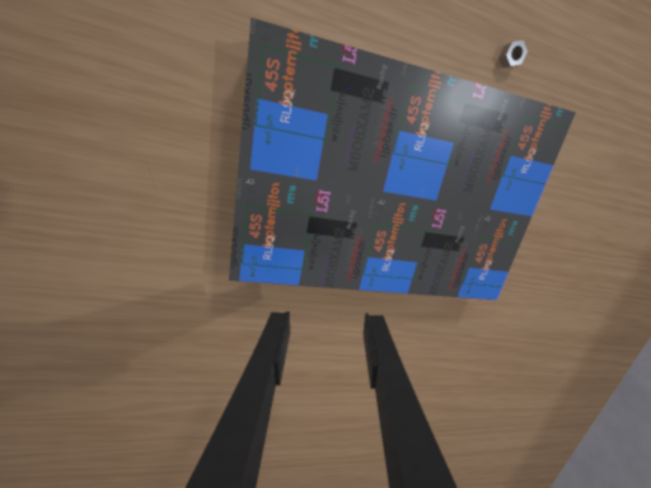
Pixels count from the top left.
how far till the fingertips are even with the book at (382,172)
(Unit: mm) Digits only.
58

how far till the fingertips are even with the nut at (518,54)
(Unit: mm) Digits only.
105

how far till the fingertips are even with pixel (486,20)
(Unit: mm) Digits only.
104

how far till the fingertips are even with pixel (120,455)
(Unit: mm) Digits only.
24

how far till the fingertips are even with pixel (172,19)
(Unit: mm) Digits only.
66

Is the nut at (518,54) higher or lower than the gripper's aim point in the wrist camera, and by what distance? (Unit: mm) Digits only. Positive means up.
131

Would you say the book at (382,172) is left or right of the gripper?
right

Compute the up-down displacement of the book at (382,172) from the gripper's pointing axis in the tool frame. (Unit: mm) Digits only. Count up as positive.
64

